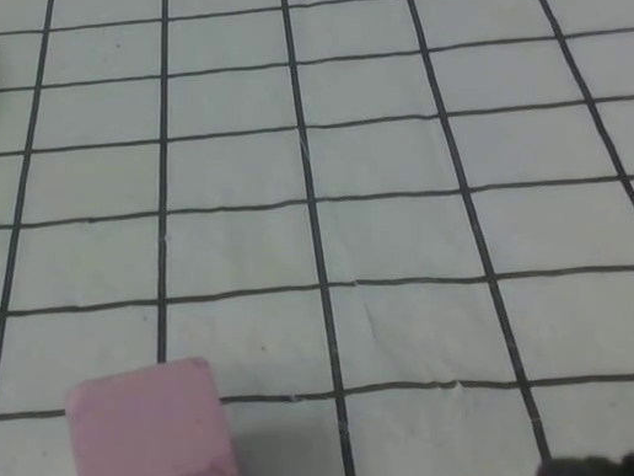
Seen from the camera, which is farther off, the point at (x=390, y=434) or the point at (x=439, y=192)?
The point at (x=439, y=192)

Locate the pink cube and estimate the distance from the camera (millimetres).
(x=157, y=466), 236 mm

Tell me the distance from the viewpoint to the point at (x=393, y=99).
397 mm

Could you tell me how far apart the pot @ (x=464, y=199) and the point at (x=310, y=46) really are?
Not visible

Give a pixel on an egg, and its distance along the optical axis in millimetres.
No egg visible

